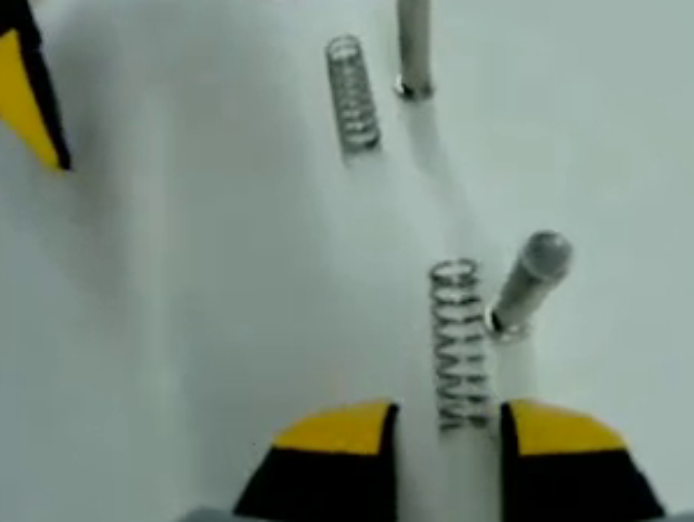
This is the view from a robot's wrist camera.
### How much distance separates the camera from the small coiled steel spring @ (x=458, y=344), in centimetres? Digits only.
15.0

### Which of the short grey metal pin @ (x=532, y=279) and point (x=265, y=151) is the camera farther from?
point (x=265, y=151)

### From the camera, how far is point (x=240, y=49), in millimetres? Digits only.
213

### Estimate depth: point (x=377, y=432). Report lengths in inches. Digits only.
4.0

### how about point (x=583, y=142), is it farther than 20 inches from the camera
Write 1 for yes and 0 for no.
0

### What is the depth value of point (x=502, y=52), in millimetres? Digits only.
191

